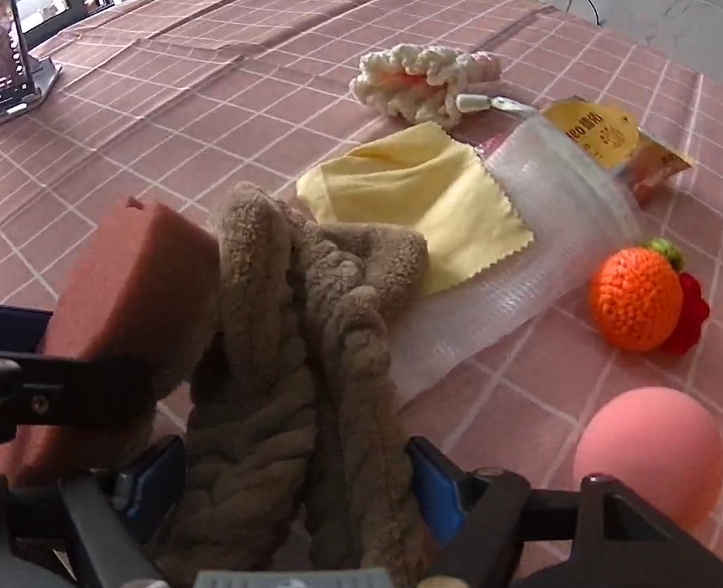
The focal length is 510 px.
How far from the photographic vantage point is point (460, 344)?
20.3cm

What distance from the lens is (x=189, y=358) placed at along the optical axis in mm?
140

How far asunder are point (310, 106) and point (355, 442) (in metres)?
0.26

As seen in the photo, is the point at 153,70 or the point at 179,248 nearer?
the point at 179,248

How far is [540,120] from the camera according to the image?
0.22m

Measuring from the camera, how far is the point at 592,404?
182 mm

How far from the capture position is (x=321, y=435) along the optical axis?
14.2cm

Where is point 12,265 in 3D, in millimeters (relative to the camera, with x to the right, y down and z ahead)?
(-208, -20, 253)

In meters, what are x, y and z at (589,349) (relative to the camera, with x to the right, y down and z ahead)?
(0.097, 0.022, 0.198)

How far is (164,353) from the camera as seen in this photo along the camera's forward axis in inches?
5.28

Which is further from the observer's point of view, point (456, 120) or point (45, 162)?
point (45, 162)

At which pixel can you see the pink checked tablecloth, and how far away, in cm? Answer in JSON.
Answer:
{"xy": [202, 71], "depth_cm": 39.0}

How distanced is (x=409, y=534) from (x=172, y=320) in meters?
0.09

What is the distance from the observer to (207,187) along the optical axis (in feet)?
0.92

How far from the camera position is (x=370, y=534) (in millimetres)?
130

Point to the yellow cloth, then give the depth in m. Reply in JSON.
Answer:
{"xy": [411, 201], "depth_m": 0.242}

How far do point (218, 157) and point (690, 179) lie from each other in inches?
11.92

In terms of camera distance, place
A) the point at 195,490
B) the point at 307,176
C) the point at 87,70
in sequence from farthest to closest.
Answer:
the point at 87,70
the point at 307,176
the point at 195,490

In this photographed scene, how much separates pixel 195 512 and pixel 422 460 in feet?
0.21
